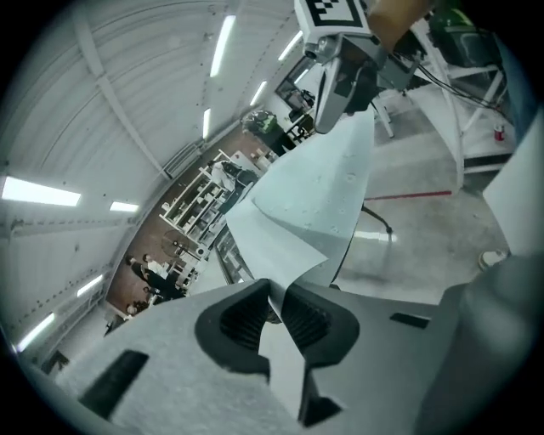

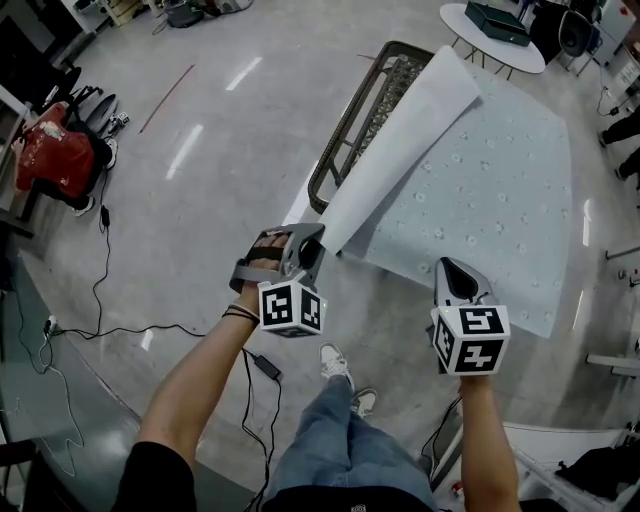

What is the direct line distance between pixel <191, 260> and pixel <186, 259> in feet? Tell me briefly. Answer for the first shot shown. Straight-line distance, pixel <191, 260> to pixel <186, 259>: 0.6 ft.
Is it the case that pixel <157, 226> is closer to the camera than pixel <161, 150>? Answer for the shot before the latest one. no
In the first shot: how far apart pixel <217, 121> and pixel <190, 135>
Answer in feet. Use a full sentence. Between pixel <217, 121> and pixel <190, 135>, the distance is 4.1 ft.
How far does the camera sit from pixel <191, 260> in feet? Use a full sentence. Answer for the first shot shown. Pixel <191, 260> has a depth from the camera of 12.0 ft.
